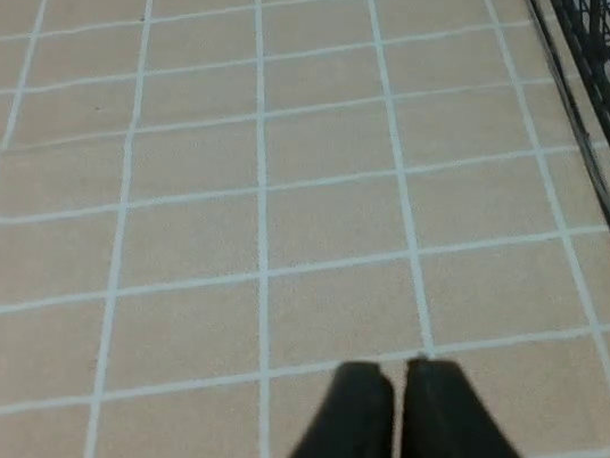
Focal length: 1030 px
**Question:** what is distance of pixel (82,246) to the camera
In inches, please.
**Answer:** 13.5

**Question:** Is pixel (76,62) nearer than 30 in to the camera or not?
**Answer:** Yes

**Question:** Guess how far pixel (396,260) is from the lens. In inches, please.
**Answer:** 12.6

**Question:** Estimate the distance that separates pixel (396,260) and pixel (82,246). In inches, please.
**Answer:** 4.1

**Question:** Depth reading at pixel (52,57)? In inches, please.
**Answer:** 16.8

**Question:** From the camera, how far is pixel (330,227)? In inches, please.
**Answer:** 13.1

